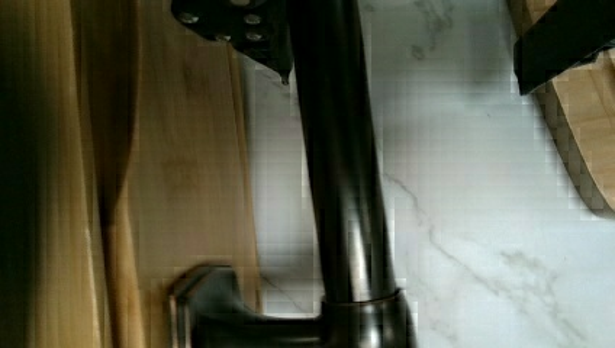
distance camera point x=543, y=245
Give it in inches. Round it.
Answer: About 8 inches
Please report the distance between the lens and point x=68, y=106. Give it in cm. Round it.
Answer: About 9 centimeters
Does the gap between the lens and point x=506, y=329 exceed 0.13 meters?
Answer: Yes
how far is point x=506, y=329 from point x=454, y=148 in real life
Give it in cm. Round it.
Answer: About 9 centimeters
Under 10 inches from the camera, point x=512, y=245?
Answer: Yes
